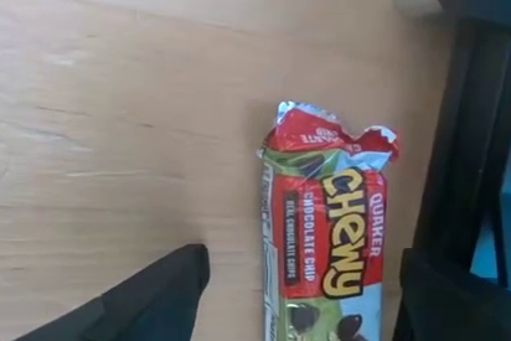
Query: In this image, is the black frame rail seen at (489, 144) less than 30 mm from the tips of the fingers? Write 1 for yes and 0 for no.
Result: 0
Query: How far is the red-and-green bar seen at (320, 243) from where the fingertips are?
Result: About 1.2 cm from the red-and-green bar seen at (320, 243).
